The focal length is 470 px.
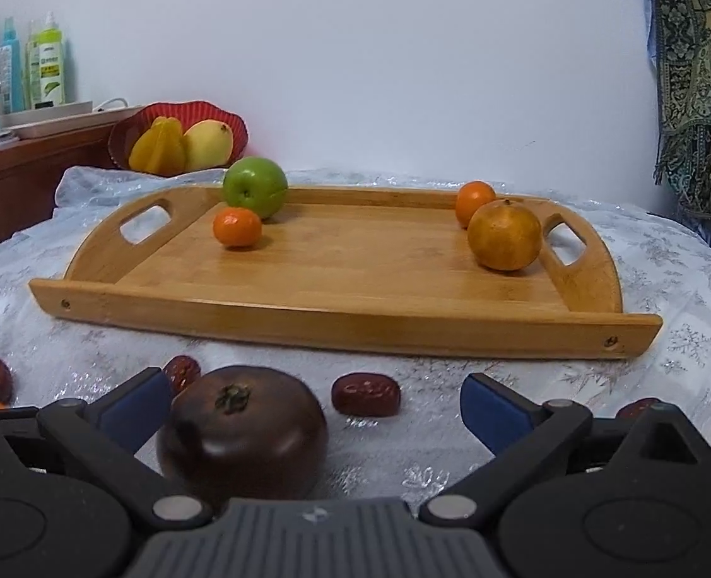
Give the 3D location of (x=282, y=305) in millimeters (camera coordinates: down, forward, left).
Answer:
(8, 236, 37)

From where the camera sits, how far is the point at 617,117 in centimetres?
67.3

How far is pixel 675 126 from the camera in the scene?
23.04 inches

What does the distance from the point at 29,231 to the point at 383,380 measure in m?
0.47

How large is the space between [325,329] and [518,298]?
0.412 feet

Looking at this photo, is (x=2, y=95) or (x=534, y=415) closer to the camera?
(x=534, y=415)

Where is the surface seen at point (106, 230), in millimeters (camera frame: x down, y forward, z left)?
(-42, 314, 185)

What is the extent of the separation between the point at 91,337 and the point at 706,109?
780 mm

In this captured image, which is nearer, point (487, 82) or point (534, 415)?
point (534, 415)

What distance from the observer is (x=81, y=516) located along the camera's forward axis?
0.05 m

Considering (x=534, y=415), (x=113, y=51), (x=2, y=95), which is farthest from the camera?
(x=113, y=51)

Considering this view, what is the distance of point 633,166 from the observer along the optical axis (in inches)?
27.60

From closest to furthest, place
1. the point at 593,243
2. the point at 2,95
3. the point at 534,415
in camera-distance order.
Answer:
the point at 534,415, the point at 593,243, the point at 2,95

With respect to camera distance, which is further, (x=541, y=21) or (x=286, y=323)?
(x=541, y=21)

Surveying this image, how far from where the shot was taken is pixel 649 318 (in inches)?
8.64

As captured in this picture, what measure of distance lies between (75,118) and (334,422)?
0.63 m

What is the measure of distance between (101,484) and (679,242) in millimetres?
562

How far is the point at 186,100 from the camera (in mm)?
772

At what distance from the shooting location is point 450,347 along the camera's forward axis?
23.7 centimetres

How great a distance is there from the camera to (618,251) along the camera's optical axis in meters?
0.39

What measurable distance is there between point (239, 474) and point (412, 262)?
224mm

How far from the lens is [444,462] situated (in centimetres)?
17.9

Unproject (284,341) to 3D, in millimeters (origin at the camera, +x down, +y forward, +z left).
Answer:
(28, 247, 38)
